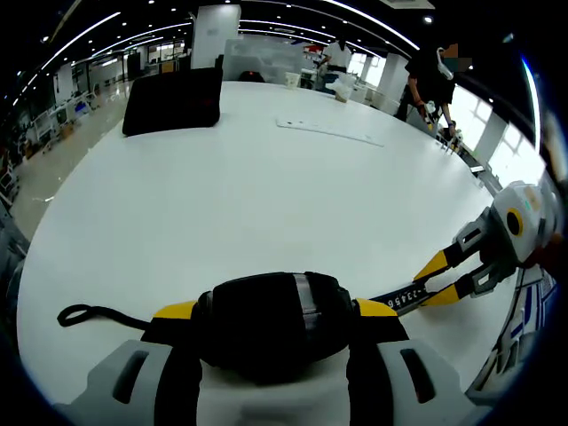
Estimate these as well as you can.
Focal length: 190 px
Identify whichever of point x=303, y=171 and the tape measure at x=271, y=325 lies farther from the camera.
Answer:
Point x=303, y=171
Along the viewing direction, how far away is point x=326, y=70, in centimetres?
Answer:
211.8 centimetres
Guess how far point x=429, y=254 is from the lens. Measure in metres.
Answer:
0.217 metres
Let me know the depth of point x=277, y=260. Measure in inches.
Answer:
7.1 inches
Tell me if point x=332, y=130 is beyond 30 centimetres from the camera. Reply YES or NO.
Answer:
YES
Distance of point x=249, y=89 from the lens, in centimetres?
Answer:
64.5 centimetres
